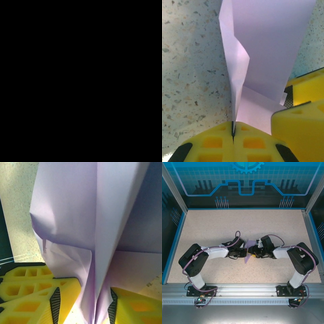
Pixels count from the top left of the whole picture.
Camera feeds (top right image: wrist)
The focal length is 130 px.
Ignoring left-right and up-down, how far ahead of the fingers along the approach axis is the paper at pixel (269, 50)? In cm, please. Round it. Close to 5 cm.
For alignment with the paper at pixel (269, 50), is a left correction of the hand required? no
